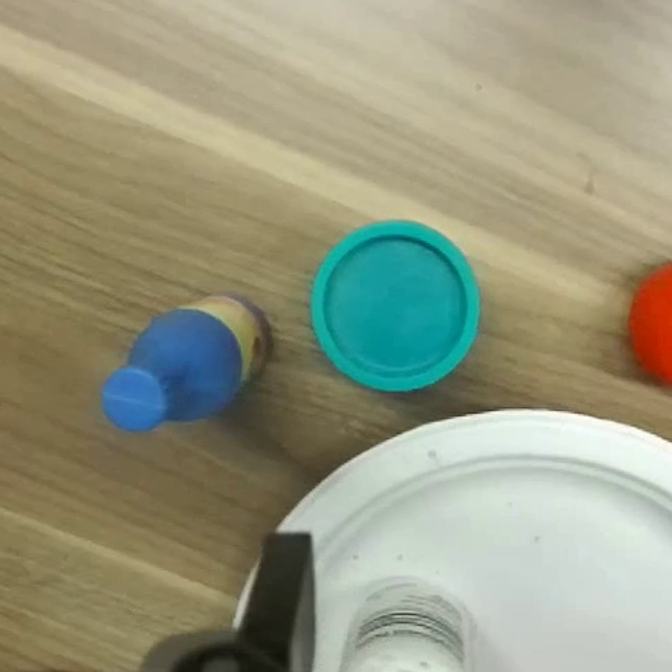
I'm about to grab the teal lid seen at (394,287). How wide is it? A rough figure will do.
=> My estimate is 5 centimeters.
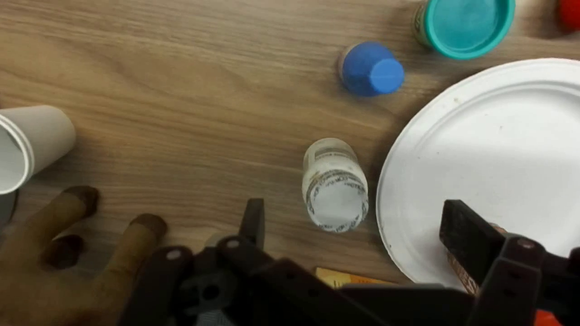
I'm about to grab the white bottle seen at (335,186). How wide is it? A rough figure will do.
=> My estimate is 4 centimeters.
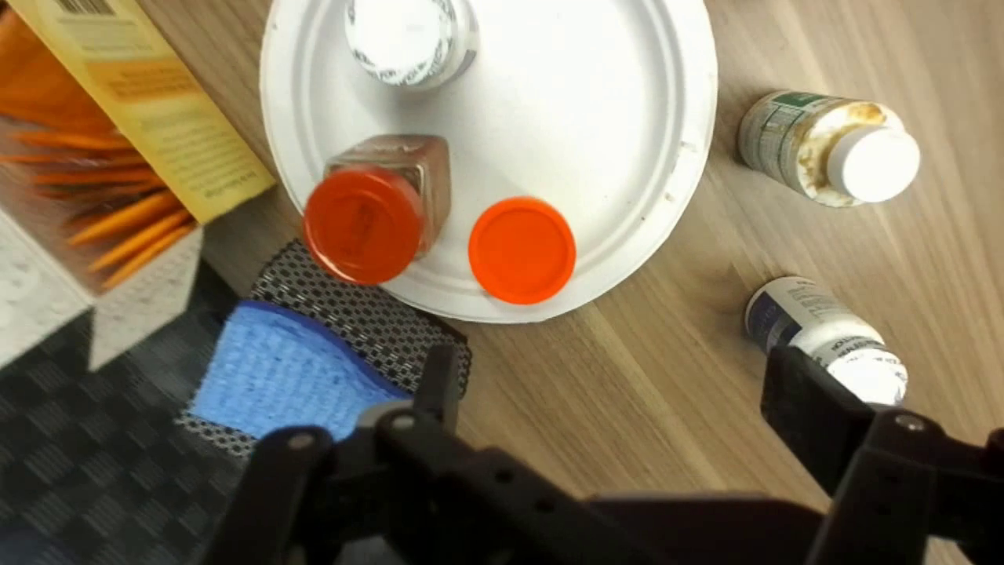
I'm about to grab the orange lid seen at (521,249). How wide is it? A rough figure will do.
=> My estimate is 5 centimeters.
